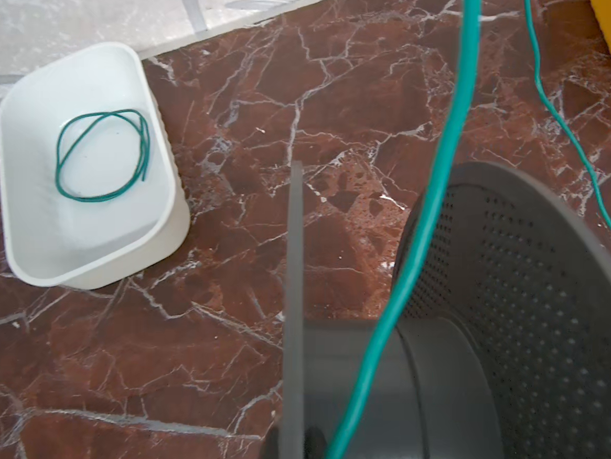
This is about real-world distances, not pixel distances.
The segment joining the spot at pixel 551,352 and the spot at pixel 15,400 has a length of 17in.
Seen from the camera, of the spot at pixel 569,43 and the spot at pixel 49,388 the further one is the spot at pixel 569,43.
In this image, the depth of the spot at pixel 15,400 is roughly 13in.
